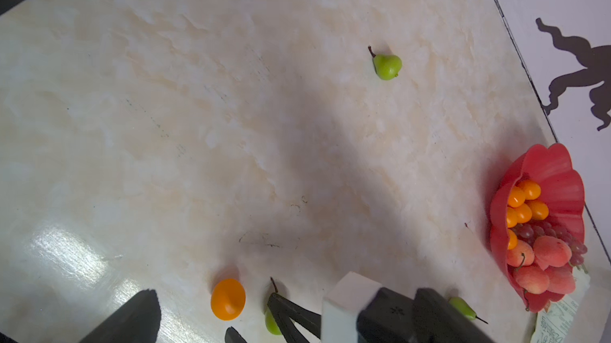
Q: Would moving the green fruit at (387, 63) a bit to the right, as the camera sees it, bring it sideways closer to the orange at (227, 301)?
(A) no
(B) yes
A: A
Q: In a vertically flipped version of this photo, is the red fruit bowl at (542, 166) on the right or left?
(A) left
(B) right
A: B
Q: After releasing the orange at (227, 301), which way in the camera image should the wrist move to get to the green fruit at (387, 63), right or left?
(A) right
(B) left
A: A
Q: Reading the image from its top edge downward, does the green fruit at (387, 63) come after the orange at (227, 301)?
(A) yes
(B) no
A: B
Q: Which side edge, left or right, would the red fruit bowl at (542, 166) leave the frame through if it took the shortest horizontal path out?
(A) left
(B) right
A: B
